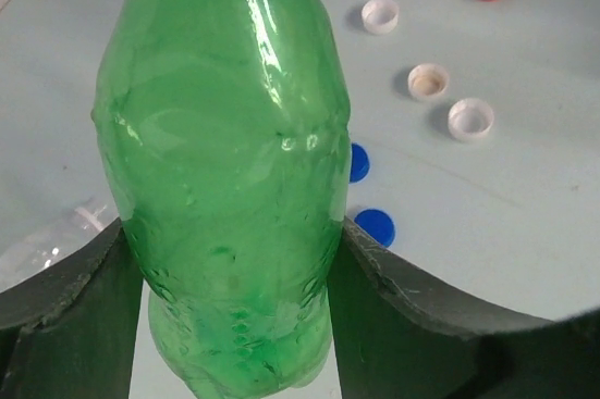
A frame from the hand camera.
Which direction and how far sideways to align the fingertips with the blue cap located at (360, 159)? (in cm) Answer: Right 9.1 cm.
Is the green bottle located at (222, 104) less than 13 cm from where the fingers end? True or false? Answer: True.
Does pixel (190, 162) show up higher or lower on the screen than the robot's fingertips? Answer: Higher.
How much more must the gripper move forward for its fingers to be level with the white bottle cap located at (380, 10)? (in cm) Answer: 28.9 cm.
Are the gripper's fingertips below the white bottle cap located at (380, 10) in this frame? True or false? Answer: True.
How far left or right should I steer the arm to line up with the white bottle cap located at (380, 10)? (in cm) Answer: Right 12.2 cm.
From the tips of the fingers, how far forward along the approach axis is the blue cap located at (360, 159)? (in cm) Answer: 15.1 cm.
